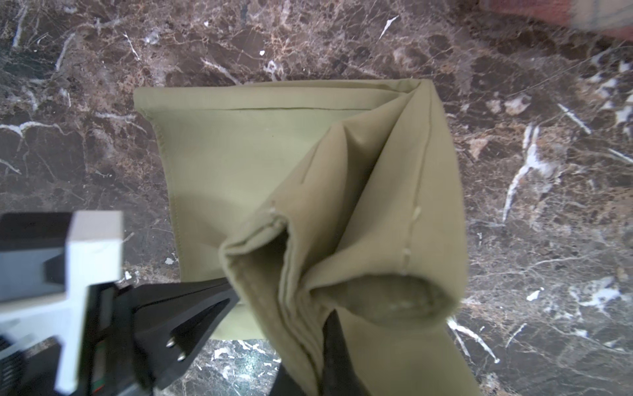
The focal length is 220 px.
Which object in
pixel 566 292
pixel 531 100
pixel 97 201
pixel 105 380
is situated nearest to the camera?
pixel 105 380

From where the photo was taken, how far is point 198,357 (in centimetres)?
26.5

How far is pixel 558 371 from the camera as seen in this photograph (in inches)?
7.69

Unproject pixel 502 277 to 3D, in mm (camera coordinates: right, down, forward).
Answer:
(158, 64, 188)

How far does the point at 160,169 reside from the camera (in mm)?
224

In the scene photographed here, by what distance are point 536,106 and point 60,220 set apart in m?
0.303

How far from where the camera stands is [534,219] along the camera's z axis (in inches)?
6.92

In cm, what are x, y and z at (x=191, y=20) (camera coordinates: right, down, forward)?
(-10.9, -14.2, 19.1)

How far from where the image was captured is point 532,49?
155 mm

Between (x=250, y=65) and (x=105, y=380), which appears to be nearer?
(x=105, y=380)

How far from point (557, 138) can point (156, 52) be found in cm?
33.7

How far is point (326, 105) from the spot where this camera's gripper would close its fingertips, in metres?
0.149

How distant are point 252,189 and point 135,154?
12.7 centimetres

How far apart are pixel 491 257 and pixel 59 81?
0.440 metres

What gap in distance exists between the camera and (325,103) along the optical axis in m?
0.181

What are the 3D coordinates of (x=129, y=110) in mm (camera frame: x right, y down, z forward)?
(-184, -79, 217)

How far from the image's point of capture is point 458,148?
176mm

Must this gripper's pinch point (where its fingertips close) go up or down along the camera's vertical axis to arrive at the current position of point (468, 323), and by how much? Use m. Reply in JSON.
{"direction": "down", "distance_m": 0.058}

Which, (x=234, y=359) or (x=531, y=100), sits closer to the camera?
(x=531, y=100)

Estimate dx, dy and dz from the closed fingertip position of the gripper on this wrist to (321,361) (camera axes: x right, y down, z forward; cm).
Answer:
(0.2, -0.5, -2.9)

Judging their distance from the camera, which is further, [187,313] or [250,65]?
[250,65]

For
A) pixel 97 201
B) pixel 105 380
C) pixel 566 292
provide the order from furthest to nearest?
pixel 97 201 → pixel 566 292 → pixel 105 380

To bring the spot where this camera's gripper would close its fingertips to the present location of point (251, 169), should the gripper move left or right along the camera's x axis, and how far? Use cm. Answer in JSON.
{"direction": "left", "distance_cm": 6.3}

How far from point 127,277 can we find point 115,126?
0.160 meters

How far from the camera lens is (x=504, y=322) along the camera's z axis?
0.641 feet

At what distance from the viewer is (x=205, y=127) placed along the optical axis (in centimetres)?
21.4

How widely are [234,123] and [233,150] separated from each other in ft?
0.078
